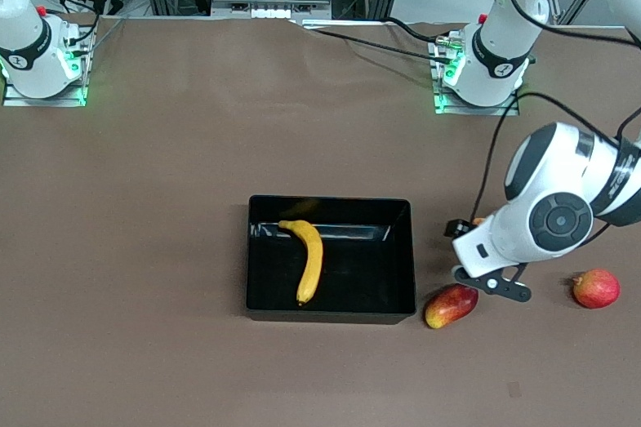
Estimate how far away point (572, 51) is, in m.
1.31
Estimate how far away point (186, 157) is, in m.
1.22
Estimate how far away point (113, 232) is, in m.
1.15
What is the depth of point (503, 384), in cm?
104.9
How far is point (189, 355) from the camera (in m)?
1.07
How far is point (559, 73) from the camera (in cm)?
128.9
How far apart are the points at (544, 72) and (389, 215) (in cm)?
57.5
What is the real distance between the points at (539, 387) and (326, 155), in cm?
65.9
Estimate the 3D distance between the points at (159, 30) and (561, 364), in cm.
119.3
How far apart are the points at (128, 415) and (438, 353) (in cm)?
62.5
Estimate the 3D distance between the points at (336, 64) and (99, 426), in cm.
98.1
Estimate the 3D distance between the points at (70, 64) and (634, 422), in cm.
142.9
